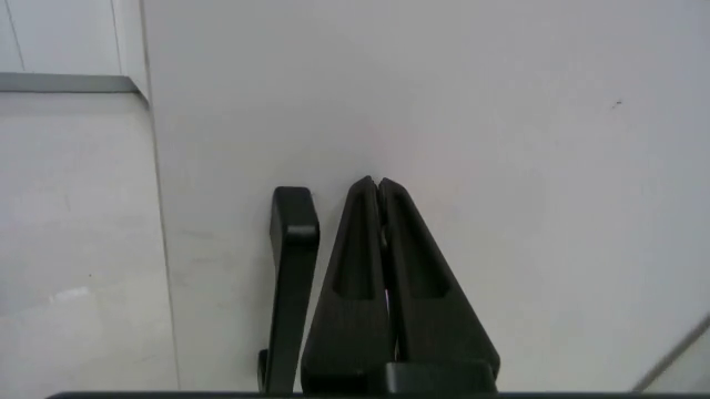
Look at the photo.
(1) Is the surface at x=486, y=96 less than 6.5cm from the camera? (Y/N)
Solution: N
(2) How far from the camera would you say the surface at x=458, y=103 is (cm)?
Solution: Somewhere near 12.1cm.
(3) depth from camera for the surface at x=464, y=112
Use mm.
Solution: The surface at x=464, y=112 sits about 123mm away.
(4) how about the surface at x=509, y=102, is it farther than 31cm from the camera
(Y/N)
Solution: N
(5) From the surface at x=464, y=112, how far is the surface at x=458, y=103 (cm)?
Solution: About 0.4cm apart.
